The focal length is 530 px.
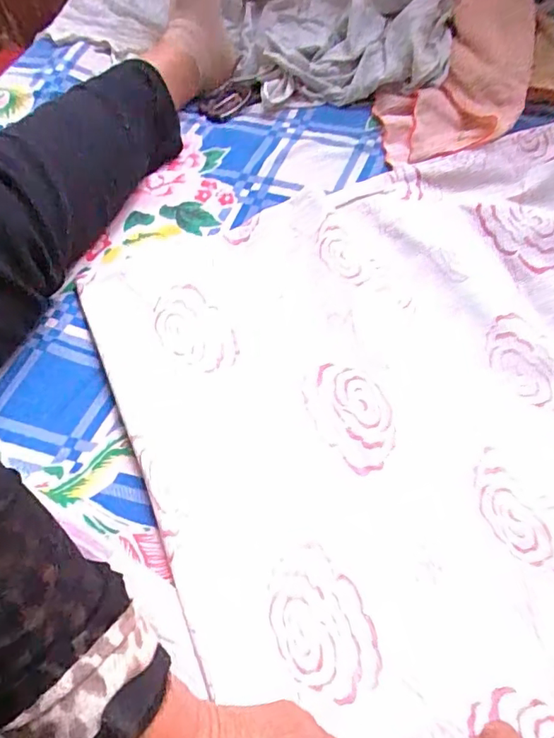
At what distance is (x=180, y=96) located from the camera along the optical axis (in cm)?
70.9

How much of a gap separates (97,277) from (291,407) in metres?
0.23

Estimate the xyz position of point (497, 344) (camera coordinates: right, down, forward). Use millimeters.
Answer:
(203, -22, 488)

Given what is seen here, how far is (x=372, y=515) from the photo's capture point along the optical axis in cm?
40.7

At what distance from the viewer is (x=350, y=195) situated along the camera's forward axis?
570 millimetres

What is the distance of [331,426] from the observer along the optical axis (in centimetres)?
44.5

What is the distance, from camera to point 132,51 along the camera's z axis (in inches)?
26.08

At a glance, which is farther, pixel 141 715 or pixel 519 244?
pixel 519 244

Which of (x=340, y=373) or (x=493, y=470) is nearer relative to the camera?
(x=493, y=470)

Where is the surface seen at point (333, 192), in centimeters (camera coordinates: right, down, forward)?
(6.1, -19.3, 57.7)

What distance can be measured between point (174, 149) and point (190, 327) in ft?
0.79

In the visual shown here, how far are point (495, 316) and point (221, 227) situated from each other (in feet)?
0.96

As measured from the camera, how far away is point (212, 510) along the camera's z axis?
0.40 metres

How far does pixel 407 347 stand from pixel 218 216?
252mm

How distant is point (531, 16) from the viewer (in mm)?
697

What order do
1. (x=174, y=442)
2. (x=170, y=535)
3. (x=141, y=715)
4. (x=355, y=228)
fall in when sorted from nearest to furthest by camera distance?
(x=141, y=715) → (x=170, y=535) → (x=174, y=442) → (x=355, y=228)

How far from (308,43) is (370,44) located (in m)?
0.08

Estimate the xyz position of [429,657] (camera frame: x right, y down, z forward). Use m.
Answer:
(0.104, 0.195, 0.364)

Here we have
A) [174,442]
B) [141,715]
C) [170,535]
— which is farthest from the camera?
[174,442]

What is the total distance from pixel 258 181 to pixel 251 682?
1.580ft

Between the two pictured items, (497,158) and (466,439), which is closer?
(466,439)

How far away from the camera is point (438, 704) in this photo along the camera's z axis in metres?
0.35

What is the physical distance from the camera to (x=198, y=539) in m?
0.39
